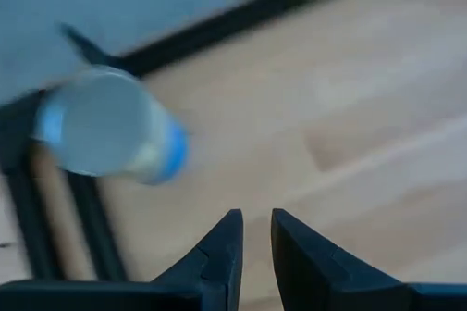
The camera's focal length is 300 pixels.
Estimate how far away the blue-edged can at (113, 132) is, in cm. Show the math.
Actual size ≈ 6.6 cm
Opposite edges: (72, 172), (152, 96)
Size in pixels = √((152 - 72)² + (172 - 96)²) = 110 px
Distance = focal length · actual size / size in pixels = 300 · 6.6 / 110 = 18.0 cm
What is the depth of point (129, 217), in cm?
27.1
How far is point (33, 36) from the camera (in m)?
1.248
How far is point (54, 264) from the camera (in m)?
0.260
